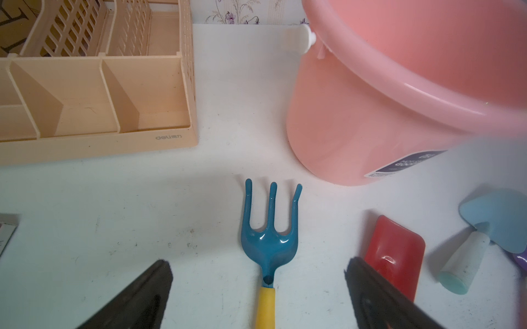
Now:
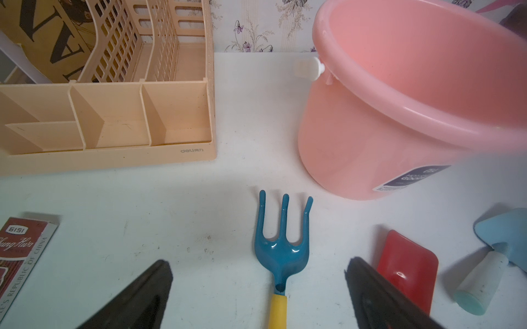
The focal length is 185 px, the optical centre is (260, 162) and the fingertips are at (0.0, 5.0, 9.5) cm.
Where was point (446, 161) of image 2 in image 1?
[443, 146]
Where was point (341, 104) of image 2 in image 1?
[334, 82]
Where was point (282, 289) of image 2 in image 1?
[270, 282]
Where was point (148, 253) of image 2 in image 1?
[124, 251]
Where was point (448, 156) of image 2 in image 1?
[445, 140]
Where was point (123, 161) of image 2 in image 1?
[89, 150]
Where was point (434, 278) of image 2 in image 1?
[421, 261]
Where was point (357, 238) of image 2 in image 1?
[347, 225]
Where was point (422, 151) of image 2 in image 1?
[419, 135]
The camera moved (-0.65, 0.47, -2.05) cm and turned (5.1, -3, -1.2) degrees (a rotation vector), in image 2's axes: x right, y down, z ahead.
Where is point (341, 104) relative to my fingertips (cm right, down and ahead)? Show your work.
In image 1: (334, 82)
Lens distortion: small
Without the rotation = (334, 82) rotated by (-5.1, 3, 1.2) degrees = (344, 101)
Parallax in x = 344 - 341 = 3 px, too small to triangulate
Depth ≈ 17.0 cm
Right of the camera ≈ 7.5 cm
Down from the camera ≈ -5.0 cm
Offset = (right, down, depth) - fingertips = (7.5, -5.0, 17.0) - (0.0, 5.0, 9.5) = (7.5, -10.0, 7.5) cm
Would closing now pinch that exact spot? no
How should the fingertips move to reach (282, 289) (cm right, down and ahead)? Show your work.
In image 1: (270, 282)
Lens distortion: small
Without the rotation = (270, 282) rotated by (-5.1, 3, 1.2) degrees = (278, 308)
Parallax in y = 308 - 289 = 19 px
Pixels from centre = 308 - 162 = 146 px
Depth = (focal length · move down - pixels from centre · move ahead) / parallax = (185 · 0.47 - 146 · (-2.05)) / 19 = (86.95 - (-299.3)) / 19 = 386.25 / 19 = 20.3 cm
Right of the camera ≈ 2.4 cm
Down from the camera ≈ 13.1 cm
Offset = (right, down, depth) - fingertips = (2.4, 13.1, 20.3) - (0.0, 5.0, 9.5) = (2.4, 8.1, 10.8) cm
Would closing now pinch that exact spot? no
